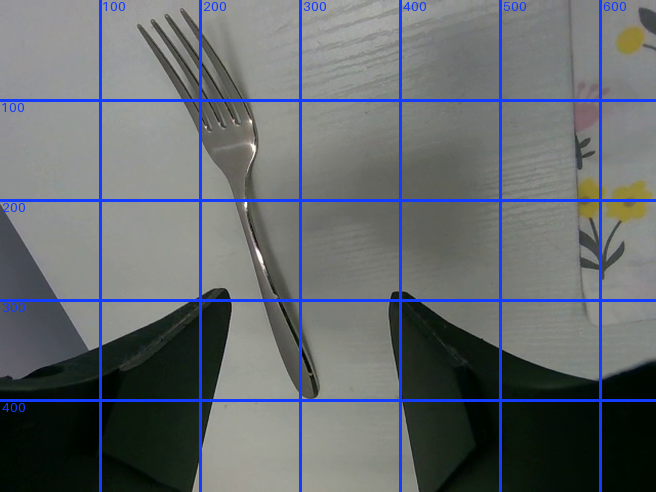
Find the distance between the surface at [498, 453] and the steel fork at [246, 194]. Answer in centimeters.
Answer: 14.4 cm
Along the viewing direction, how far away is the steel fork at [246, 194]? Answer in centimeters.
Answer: 17.9 cm
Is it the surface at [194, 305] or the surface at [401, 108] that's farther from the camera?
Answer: The surface at [401, 108]
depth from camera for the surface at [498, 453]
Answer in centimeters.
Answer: 6.2 cm
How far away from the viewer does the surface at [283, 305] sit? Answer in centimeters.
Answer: 20.2 cm
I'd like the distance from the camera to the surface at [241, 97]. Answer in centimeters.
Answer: 16.1 cm
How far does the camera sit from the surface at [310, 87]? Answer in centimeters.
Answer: 15.2 cm
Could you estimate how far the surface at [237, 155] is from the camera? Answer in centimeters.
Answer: 17.2 cm
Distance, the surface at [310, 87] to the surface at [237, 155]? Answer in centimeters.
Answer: 4.3 cm
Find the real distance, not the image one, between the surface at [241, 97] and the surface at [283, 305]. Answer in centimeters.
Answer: 9.9 cm
